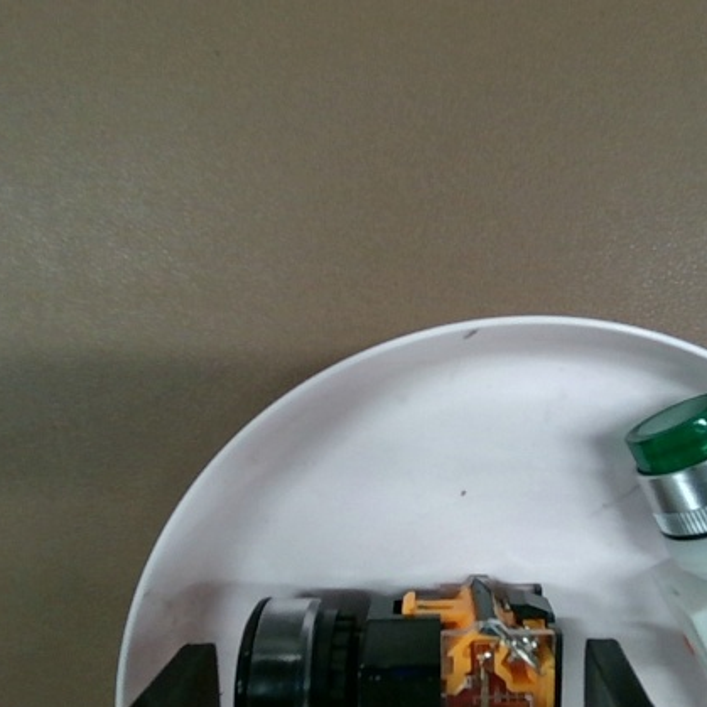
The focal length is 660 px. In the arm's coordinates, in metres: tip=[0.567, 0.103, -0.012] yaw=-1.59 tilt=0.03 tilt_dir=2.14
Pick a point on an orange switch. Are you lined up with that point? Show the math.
Orange switch: pixel (459, 694)
Where the gripper would land: (404, 659)
Error right in the picture ~ 0.014 m
Error up in the picture ~ 0.006 m (measured parallel to the ground, though from here the point appears below the landing spot)
Picture right, in the arm's axes = (cos(yaw), sin(yaw)) = (cos(-1.59), sin(-1.59)) = (-0.019, -1.000)
Picture up, in the arm's axes = (-sin(yaw), cos(yaw)) = (1.000, -0.019)
Move = error right * picture right + error up * picture up = 0.014 * (-0.019, -1.000) + 0.006 * (1.000, -0.019) = (0.006, -0.014) m
Goal = tip + move = (0.567, 0.103) + (0.006, -0.014) = (0.573, 0.089) m
Length of the move = sqrt(0.006**2 + (-0.014)**2) = 0.015 m
Lined up (within 0.02 m)? 0.015 < 0.02, so yes
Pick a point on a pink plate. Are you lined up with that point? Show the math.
Pink plate: pixel (459, 424)
Where the gripper would land: (404, 659)
Error right in the picture ~ 0.015 m
Error up in the picture ~ 0.059 m
Picture right, in the arm's axes = (cos(yaw), sin(yaw)) = (cos(-1.59), sin(-1.59)) = (-0.019, -1.000)
Picture up, in the arm's axes = (-sin(yaw), cos(yaw)) = (1.000, -0.019)
Move = error right * picture right + error up * picture up = 0.015 * (-0.019, -1.000) + 0.059 * (1.000, -0.019) = (0.059, -0.016) m
Goal = tip + move = (0.567, 0.103) + (0.059, -0.016) = (0.626, 0.087) m
Length of the move = sqrt(0.059**2 + (-0.016)**2) = 0.061 m
Lined up (within 0.02 m)? 0.061 >= 0.02, so no
